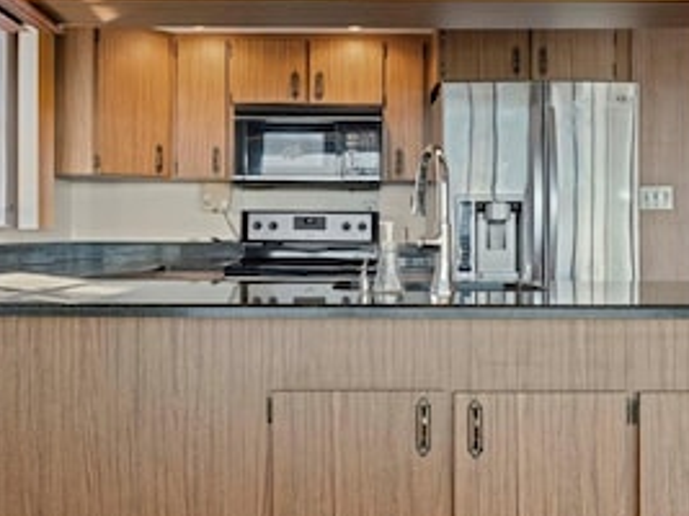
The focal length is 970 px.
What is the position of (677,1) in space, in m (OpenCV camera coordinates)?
(1.05, -0.81, 3.05)

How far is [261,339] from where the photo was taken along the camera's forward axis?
2371mm

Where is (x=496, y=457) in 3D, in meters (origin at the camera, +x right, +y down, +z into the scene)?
(0.37, 0.48, 2.36)

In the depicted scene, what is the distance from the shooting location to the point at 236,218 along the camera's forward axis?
551 centimetres

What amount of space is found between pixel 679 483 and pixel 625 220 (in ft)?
7.73

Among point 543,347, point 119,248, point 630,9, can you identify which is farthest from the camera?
point 119,248

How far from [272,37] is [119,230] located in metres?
1.39

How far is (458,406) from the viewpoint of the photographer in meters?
2.35

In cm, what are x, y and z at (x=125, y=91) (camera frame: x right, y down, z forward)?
(-117, -89, 514)

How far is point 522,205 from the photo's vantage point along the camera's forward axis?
456cm

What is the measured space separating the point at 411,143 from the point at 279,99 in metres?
0.75

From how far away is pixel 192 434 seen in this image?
93.7 inches

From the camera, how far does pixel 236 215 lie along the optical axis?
5.51 metres

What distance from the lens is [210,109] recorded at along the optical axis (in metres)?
5.23

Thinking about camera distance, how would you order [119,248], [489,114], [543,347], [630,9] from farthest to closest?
[119,248], [489,114], [630,9], [543,347]

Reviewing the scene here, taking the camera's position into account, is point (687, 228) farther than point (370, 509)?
Yes

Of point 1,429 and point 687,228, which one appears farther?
point 687,228

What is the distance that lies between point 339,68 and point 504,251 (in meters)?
1.43

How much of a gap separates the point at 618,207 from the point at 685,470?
7.73ft

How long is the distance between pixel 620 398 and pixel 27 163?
130 inches

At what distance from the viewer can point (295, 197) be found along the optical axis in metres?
5.53

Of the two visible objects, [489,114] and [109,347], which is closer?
[109,347]

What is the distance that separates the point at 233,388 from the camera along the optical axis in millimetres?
2380
